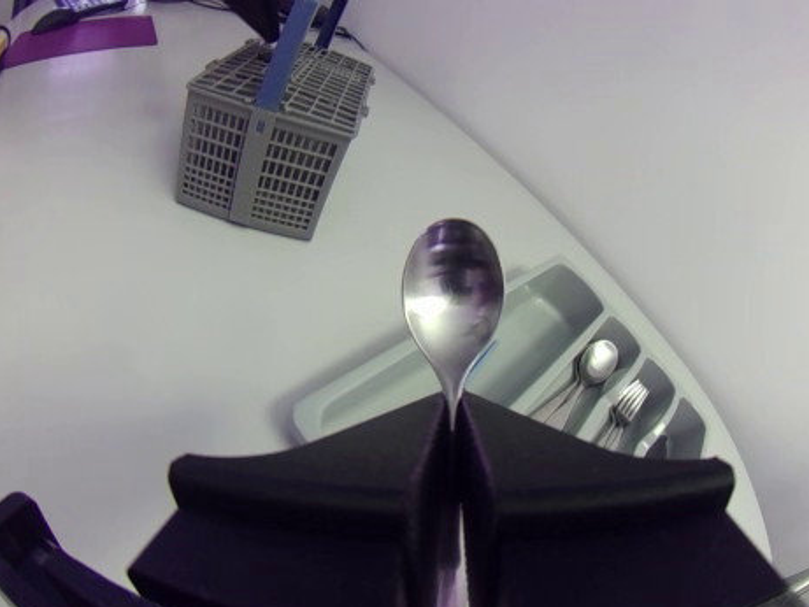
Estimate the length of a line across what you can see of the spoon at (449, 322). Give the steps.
True size: about 2.4 cm
Edges: (408, 322), (497, 322)
Size in pixels = 497 - 408 = 89 px
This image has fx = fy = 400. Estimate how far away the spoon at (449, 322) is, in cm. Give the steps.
Depth = focal length * true size / size in pixels = 400 * 2.4 / 89 = 10.8 cm
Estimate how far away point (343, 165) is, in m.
0.467
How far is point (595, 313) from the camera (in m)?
0.437
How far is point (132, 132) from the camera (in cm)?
31.3
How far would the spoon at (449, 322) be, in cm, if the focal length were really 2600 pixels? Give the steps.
Depth = focal length * true size / size in pixels = 2600 * 2.4 / 89 = 70.1 cm
